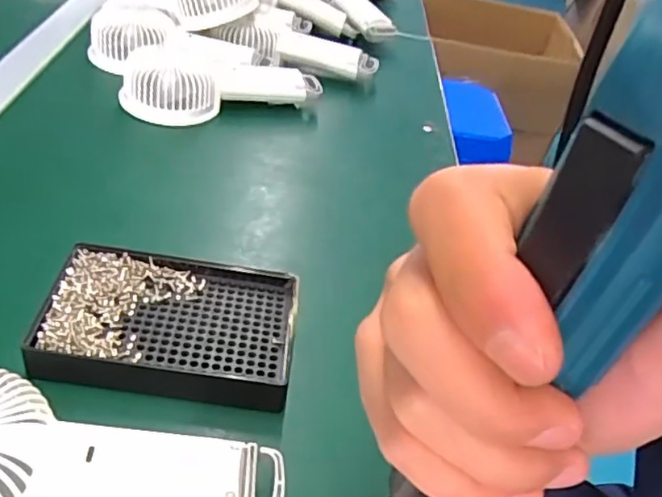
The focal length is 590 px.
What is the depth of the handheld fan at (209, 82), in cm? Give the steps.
Endpoints: (126, 60), (321, 94)
Real span ≈ 18.8 cm
Span in the image = sqrt((321 - 126)^2 + (94 - 60)^2) = 198 px
Depth = focal length * real span / span in the image = 590 * 18.8 / 198 = 56.0 cm
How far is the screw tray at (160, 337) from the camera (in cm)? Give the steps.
Endpoints: (40, 309), (293, 346)
Real span ≈ 14.5 cm
Span in the image = sqrt((293 - 40)^2 + (346 - 309)^2) = 256 px
Depth = focal length * real span / span in the image = 590 * 14.5 / 256 = 33.4 cm
